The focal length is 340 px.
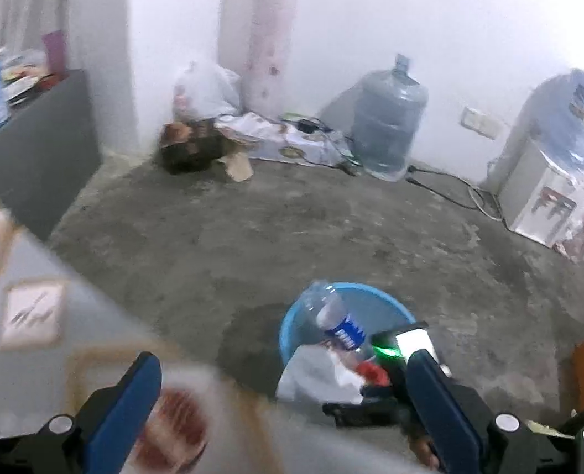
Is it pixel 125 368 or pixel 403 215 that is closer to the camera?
pixel 125 368

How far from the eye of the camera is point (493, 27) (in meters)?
0.989

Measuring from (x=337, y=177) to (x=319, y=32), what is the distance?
62.6 cm

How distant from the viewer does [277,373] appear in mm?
703

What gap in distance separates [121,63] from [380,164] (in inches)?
41.46

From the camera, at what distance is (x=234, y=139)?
118.9cm

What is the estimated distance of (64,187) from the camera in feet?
3.087

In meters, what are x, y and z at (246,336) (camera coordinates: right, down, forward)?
(-0.104, 0.229, 0.759)

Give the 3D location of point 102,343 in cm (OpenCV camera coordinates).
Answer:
(-13.9, 7.5, 21.1)

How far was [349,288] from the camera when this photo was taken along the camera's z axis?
630 millimetres

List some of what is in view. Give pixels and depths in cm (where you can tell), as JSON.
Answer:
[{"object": "green light", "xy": [385, 351], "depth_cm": 33.4}, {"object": "blue basket", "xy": [291, 325], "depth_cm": 55.9}, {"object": "blue label", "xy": [349, 335], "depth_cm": 59.0}, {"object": "white paper sheet", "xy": [310, 373]}, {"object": "patterned desk cloth", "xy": [24, 311], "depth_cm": 21.1}, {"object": "concrete floor", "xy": [338, 224], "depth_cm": 108.9}]

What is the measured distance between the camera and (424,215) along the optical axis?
1208 mm

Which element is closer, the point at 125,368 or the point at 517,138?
the point at 125,368

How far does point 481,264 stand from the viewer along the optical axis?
3.489ft

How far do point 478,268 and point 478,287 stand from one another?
94mm

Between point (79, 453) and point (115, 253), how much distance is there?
940mm

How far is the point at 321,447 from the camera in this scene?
0.179 m

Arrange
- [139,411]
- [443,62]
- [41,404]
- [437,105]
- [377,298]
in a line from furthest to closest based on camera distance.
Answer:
1. [437,105]
2. [443,62]
3. [377,298]
4. [41,404]
5. [139,411]
